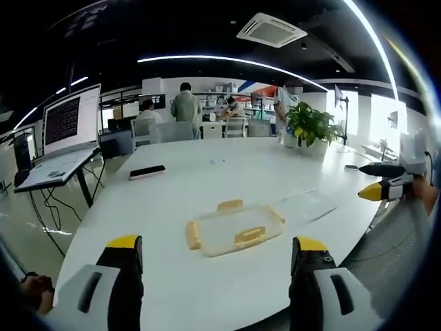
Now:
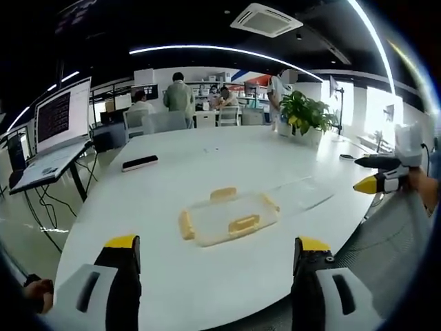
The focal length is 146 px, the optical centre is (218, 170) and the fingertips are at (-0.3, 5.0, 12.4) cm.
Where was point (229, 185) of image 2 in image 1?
[236, 197]
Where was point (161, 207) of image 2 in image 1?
[168, 216]
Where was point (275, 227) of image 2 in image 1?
[280, 238]
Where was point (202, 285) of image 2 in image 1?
[207, 293]
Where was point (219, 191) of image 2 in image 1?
[226, 203]
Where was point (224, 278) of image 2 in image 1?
[228, 288]
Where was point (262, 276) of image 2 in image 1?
[266, 286]
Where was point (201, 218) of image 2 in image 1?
[208, 229]
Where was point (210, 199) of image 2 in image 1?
[217, 211]
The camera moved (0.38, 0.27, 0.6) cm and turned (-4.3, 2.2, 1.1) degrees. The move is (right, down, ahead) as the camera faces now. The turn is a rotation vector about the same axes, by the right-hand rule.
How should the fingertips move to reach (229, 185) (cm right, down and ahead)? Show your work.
Match in image 1: (236, 197)
Lens distortion: small
With the camera's turn undone = (236, 197) rotated by (4.3, -2.2, -1.1) degrees = (231, 185)
Disparity in x = 231 - 229 = 2 px, too small to triangulate
Depth ≈ 39.1 cm
Right of the camera = (x - centre x) · depth / focal length = (229 - 218) · 39.1 / 146 = 2.9 cm
Down from the camera = (y - centre y) · depth / focal length = (185 - 170) · 39.1 / 146 = 4.0 cm
From the fingertips = (right, down, depth) - fingertips = (2.9, 4.0, 39.1) - (-0.3, 5.0, 12.4) = (3.2, -1.0, 26.7) cm
Would closing now pinch that exact spot? no
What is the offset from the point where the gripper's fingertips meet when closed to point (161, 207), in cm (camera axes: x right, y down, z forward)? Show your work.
Match in image 1: (168, 216)
Lens distortion: small
With the camera's turn undone = (168, 216) rotated by (4.3, -2.2, -1.1) degrees = (164, 206)
Disparity in x = 164 - 161 = 3 px, too small to triangulate
Depth ≈ 30.6 cm
Right of the camera ≈ -12.8 cm
Down from the camera ≈ 8.3 cm
From the fingertips = (right, down, depth) - fingertips = (-12.8, 8.3, 30.6) - (-0.3, 5.0, 12.4) = (-12.5, 3.3, 18.2) cm
Would closing now pinch that exact spot? no
